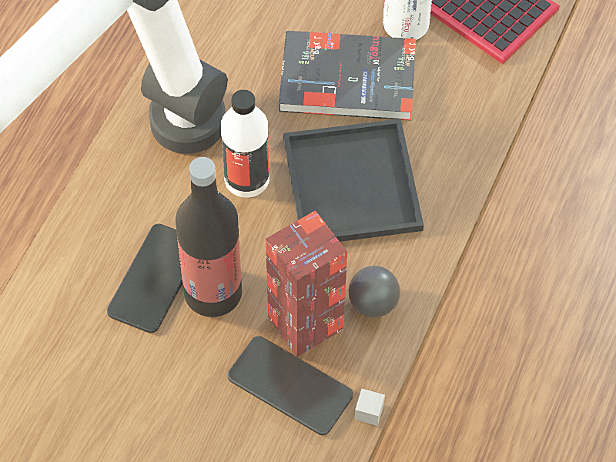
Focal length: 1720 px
[request] What's the camera depth reading for the block located at (369, 406)?
[reply] It's 2.14 m away.
[request] Would you say the box located at (306, 282) or the spot at (495, 243) is farther from the camera?
[reply] The spot at (495, 243) is more distant.
[request] Say which is nearer to the lens: the spot at (331, 35) or the bottle located at (209, 245).
[reply] The bottle located at (209, 245).
[request] Depth of the phone located at (149, 282) from the viewer?
[reply] Roughly 2.25 m.
